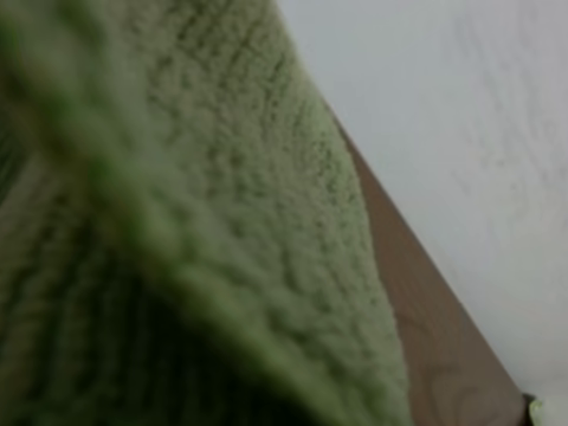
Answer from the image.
Which has more distance from the camera: the spot at (490, 146) or the spot at (432, 393)? Return JSON.
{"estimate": "spot at (432, 393)"}
Based on this photo, what's the distance between the spot at (533, 197) and the spot at (432, 393), in centimetres? Return JSON.
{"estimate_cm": 20.8}
Hey, which is nearer the camera, the spot at (521, 127) or the spot at (436, 314)? Return JSON.
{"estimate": "spot at (521, 127)"}
Ranking the spot at (533, 197) and the spot at (481, 296) by distance from the camera, which comes out farther? Return JSON.
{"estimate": "spot at (481, 296)"}
Between the spot at (436, 314) and the spot at (481, 296), how far is it, in centimetres? Return JSON.
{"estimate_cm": 10.2}
What depth would a depth sensor at the camera report for the spot at (533, 320), in centimetres? Return JSON.
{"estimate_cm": 45.2}
